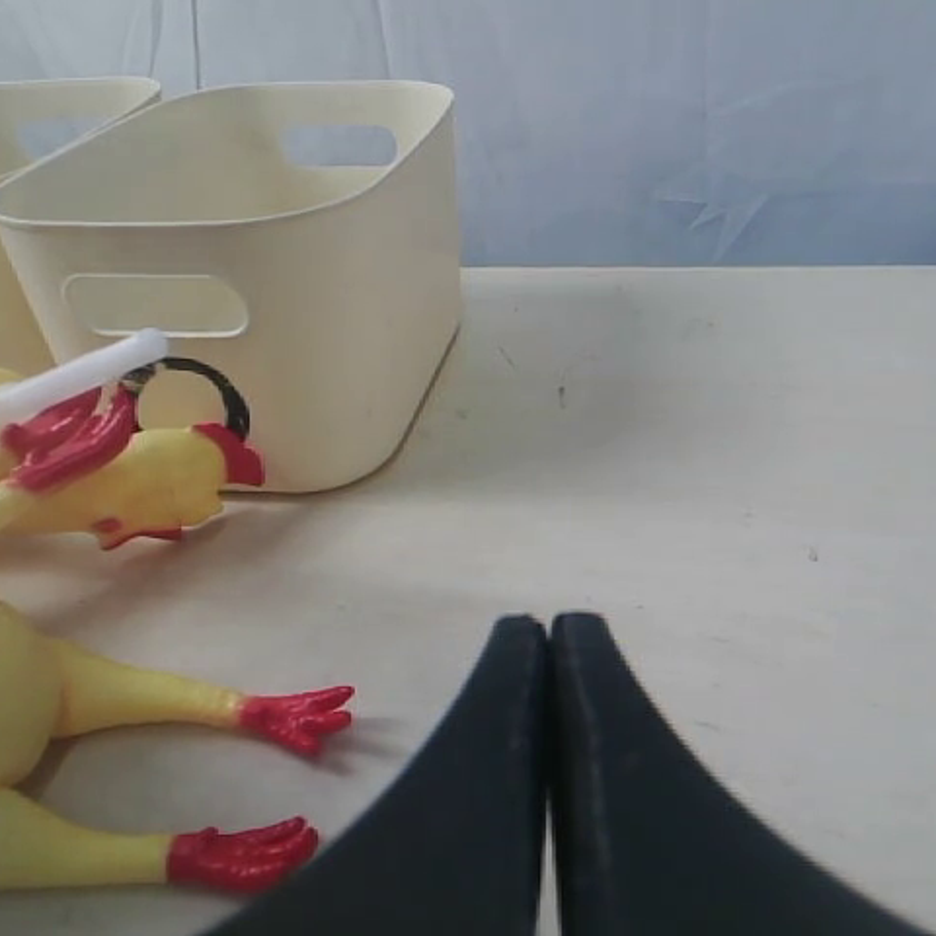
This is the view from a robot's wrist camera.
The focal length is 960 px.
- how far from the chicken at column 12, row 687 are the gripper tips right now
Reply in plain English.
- Distance from the fingertips to the chicken at column 12, row 687: 258 millimeters.
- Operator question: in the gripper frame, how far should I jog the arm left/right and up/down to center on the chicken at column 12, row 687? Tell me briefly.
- Shift 168 millimeters to the left and 113 millimeters down.
